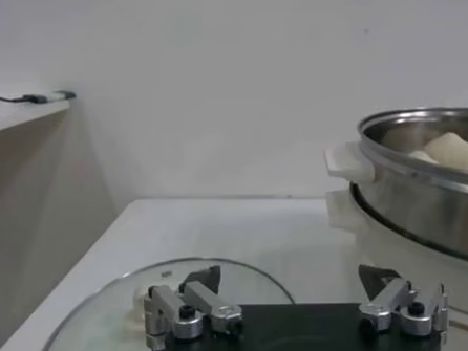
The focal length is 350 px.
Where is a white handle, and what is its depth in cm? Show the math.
Location: (349, 167)
Edges: (325, 162), (371, 162)
Apparent size = 371 - 325 = 46 px
Real size ≈ 4.6 cm
Depth = focal length · real size / apparent size = 350 · 4.6 / 46 = 35.0 cm
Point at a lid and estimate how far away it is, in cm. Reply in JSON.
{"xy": [98, 335], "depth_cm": 38.9}
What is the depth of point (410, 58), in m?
0.61
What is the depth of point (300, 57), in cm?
61.4
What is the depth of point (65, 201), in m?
0.72
